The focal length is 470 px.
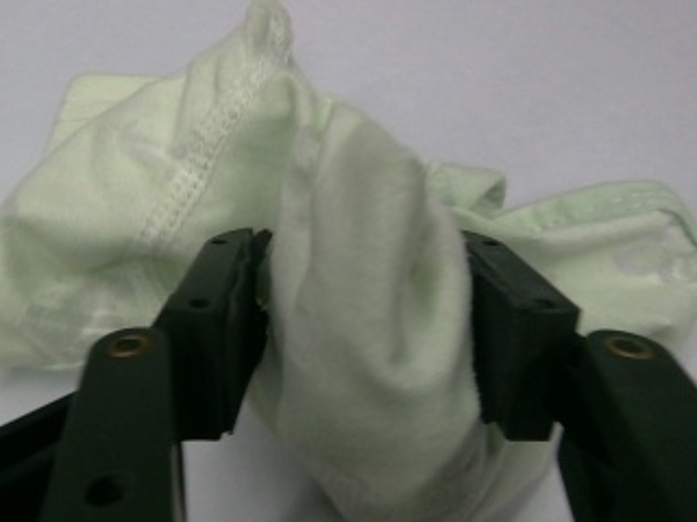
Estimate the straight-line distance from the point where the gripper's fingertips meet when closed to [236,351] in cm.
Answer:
4.2

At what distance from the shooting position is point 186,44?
0.544 ft

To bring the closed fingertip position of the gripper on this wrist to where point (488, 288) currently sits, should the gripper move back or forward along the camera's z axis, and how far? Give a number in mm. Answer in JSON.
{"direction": "back", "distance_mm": 32}

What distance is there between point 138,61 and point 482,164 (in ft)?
0.40

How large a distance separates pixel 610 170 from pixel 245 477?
130 mm

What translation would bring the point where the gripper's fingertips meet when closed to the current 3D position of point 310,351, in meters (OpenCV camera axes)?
(-0.008, 0.007, -0.039)

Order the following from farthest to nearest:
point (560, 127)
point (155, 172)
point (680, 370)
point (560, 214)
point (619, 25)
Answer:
point (619, 25), point (560, 127), point (560, 214), point (155, 172), point (680, 370)

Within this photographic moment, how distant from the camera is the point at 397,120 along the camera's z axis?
0.15 metres

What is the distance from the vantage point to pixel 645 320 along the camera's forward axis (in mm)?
105

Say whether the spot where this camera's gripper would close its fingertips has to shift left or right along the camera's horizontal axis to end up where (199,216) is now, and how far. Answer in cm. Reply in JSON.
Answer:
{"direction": "left", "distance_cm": 3.4}

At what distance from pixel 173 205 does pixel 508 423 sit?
76 millimetres

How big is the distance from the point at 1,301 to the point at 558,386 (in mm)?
101

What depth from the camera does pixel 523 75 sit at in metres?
0.16

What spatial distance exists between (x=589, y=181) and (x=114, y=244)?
128 millimetres

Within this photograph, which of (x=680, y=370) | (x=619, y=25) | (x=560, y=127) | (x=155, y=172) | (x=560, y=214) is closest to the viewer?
(x=680, y=370)

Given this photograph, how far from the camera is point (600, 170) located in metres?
0.14

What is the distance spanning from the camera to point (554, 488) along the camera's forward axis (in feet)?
0.31

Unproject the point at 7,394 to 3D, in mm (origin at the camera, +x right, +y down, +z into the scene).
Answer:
(-74, 29, 96)

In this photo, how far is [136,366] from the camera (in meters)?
0.06

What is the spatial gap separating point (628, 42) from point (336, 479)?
17.2 cm

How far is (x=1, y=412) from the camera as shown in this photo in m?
0.10

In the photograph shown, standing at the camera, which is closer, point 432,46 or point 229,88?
point 229,88

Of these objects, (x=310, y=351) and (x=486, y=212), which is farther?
(x=486, y=212)

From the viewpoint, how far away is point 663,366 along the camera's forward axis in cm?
6.8

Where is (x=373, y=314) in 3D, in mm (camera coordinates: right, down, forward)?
(4, 8, 74)

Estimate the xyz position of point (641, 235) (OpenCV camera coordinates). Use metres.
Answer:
(0.068, -0.006, 0.114)

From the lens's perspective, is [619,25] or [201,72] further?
[619,25]
